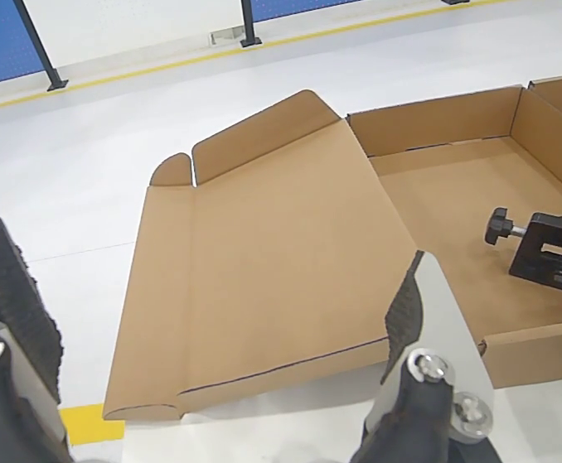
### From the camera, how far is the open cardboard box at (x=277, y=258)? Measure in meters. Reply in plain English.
The camera sees the open cardboard box at (x=277, y=258) at a depth of 0.372m.

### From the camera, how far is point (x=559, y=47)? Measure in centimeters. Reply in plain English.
The range from the camera to point (x=559, y=47) is 214.9cm.

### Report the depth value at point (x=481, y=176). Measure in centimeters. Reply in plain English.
The depth of point (x=481, y=176) is 48.3cm.

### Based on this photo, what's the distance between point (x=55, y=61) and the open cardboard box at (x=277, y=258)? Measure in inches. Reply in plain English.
Straight-line distance, point (x=55, y=61) to the open cardboard box at (x=277, y=258): 115.1in.

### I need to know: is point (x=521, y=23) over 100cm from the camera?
yep

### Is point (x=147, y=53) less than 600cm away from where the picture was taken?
yep

